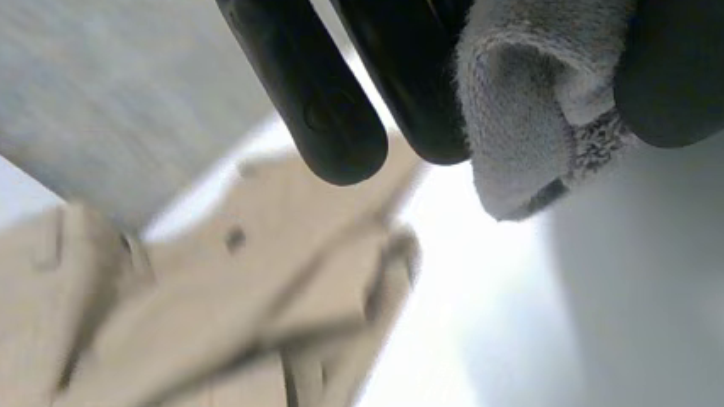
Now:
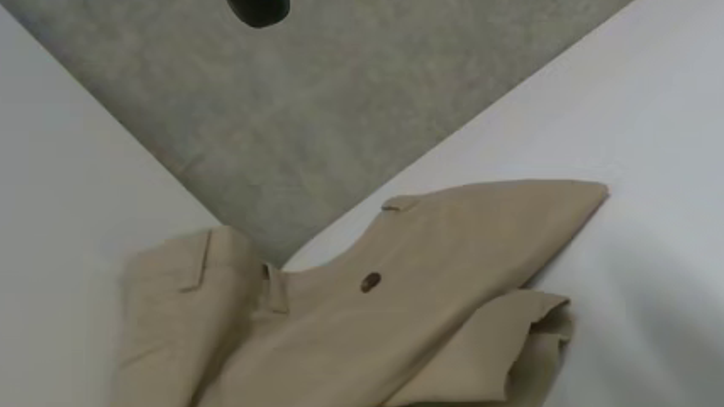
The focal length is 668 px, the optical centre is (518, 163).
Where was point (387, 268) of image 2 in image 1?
[249, 224]
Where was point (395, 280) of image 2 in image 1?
[258, 234]
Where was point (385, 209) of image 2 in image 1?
[243, 175]
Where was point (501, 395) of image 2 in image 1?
[361, 316]
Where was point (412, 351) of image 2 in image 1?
[279, 290]
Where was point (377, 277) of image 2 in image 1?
[240, 233]
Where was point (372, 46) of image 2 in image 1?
[210, 11]
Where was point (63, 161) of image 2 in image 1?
out of view
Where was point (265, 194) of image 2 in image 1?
[111, 167]
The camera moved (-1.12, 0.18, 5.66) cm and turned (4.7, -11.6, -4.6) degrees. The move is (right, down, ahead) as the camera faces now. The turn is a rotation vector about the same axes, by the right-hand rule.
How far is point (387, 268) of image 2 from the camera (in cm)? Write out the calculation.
Match in image 1: (249, 224)
Lens distortion: small
Corrected for the turn = (249, 224) rotated by (-4.7, 11.6, 4.6) degrees = (389, 259)
Disparity in y = 259 - 268 = -9 px, too small to triangulate
Depth by eye ~ 45.7 cm
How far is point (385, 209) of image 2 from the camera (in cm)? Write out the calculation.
Match in image 1: (243, 175)
Lens distortion: small
Corrected for the turn = (243, 175) rotated by (-4.7, 11.6, 4.6) degrees = (388, 212)
Disparity in x = 388 - 385 = 3 px, too small to triangulate
Depth by eye ~ 56.4 cm
